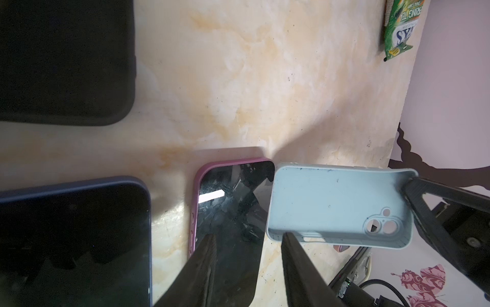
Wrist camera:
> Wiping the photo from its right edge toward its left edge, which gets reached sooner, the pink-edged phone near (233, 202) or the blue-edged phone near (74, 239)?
the pink-edged phone
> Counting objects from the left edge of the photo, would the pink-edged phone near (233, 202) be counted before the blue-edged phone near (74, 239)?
no
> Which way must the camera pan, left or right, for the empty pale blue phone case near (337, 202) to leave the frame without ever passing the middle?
left
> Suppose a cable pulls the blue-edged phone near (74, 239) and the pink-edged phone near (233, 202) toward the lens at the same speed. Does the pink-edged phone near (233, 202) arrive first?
no
